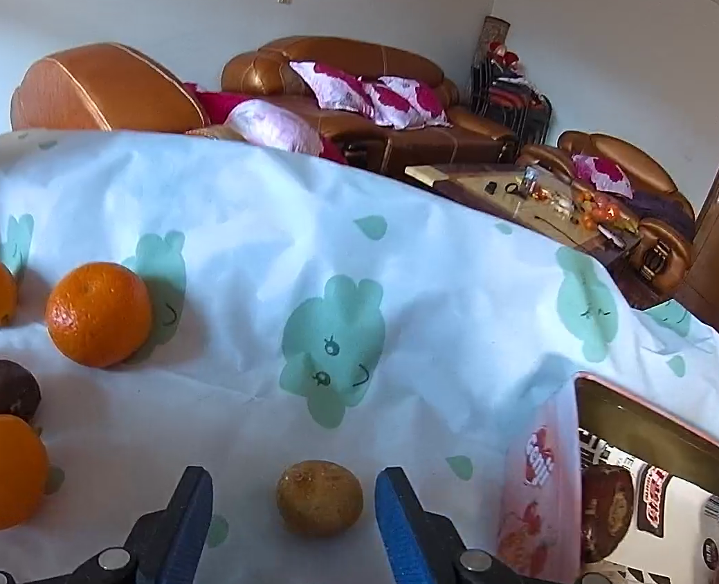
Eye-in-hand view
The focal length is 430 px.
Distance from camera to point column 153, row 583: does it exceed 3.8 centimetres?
Yes
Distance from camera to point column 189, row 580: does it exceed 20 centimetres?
No
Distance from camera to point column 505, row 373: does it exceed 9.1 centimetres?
Yes
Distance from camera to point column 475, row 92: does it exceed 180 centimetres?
Yes
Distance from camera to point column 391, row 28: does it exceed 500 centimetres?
No
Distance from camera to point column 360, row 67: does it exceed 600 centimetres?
No
